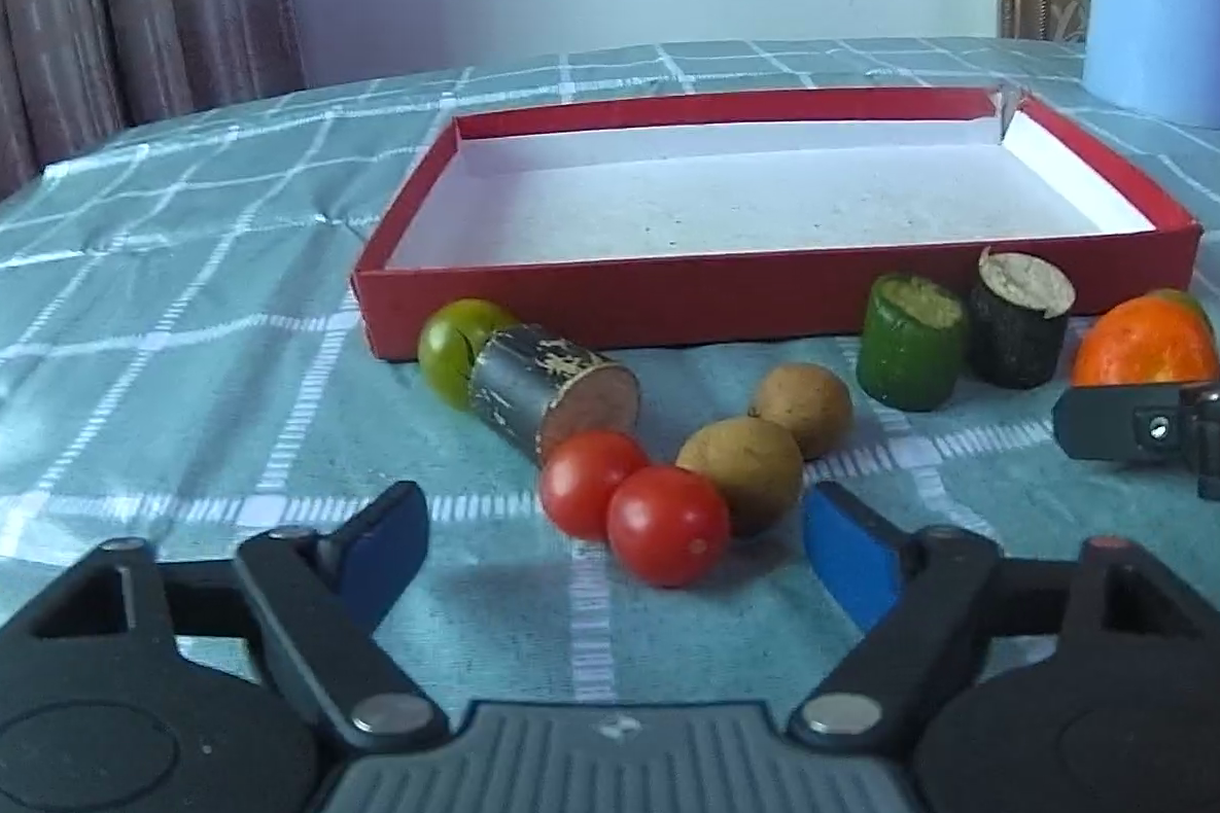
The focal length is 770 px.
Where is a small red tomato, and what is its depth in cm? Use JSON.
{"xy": [666, 518], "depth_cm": 15.1}
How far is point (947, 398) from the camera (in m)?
0.21
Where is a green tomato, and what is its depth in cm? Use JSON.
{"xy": [454, 337], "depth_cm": 21.4}
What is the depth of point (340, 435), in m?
0.22
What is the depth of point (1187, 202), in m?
0.33
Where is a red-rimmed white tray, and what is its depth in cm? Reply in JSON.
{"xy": [711, 215], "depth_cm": 33.6}
